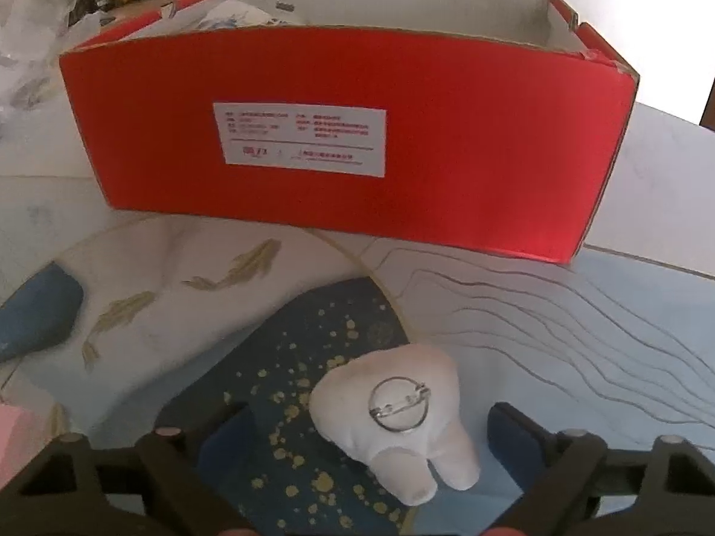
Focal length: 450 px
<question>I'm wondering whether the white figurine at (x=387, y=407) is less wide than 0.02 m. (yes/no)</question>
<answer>No.</answer>
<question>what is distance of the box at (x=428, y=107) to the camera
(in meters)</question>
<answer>0.166 m.</answer>
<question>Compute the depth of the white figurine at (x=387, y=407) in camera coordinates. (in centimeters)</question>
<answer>13.9 cm.</answer>
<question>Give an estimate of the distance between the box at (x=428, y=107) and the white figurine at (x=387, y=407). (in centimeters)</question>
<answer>11.5 cm.</answer>
